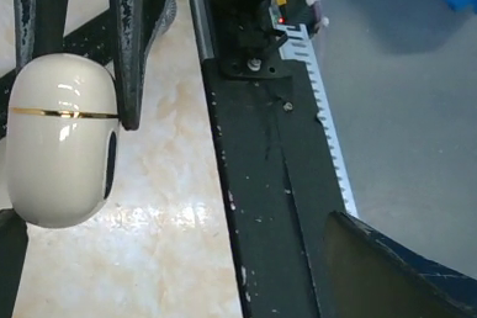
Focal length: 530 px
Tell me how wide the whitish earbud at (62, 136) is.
2.7 cm
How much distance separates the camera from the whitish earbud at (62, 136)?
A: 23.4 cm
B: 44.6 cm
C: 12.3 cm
C
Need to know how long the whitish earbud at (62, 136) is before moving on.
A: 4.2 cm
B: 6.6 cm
A
